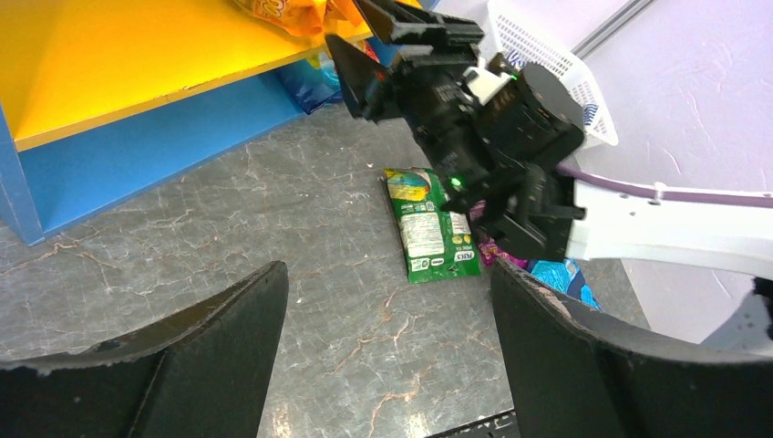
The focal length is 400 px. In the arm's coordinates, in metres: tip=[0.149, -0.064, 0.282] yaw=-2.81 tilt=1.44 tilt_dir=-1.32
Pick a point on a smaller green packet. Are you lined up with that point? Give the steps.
Smaller green packet: at (438, 246)
Spot straight below the gripper: (228, 377)
Offset right in the image ≈ 0.237 m
Offset up in the image ≈ 0.184 m
Image right, in the arm's axes = (cos(yaw), sin(yaw)) = (cos(-2.81), sin(-2.81)) = (-0.946, -0.326)
Image up, in the arm's axes = (-sin(yaw), cos(yaw)) = (0.326, -0.946)
Move = offset right · image right + offset up · image up = 0.237 · (-0.946, -0.326) + 0.184 · (0.326, -0.946) = (-0.164, -0.251) m
New position = tip + move = (0.149, -0.064) + (-0.164, -0.251) = (-0.015, -0.315) m
Length of the move = √((-0.164)² + (-0.251)²) = 0.300 m
Lined up (within 0.02 m)? 0.300 ≥ 0.02, so no
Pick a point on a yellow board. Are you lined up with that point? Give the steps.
Yellow board: at (103, 59)
Spot straight below the gripper: (228, 377)
Offset right in the image ≈ -0.148 m
Offset up in the image ≈ 0.173 m
Image right, in the arm's axes = (cos(yaw), sin(yaw)) = (cos(-2.81), sin(-2.81)) = (-0.946, -0.326)
Image up, in the arm's axes = (-sin(yaw), cos(yaw)) = (0.326, -0.946)
Move = offset right · image right + offset up · image up = -0.148 · (-0.946, -0.326) + 0.173 · (0.326, -0.946) = (0.196, -0.115) m
New position = tip + move = (0.149, -0.064) + (0.196, -0.115) = (0.345, -0.179) m
Length of the move = √(0.196² + (-0.115)²) = 0.227 m
Lined up (within 0.02 m)? 0.227 ≥ 0.02, so no
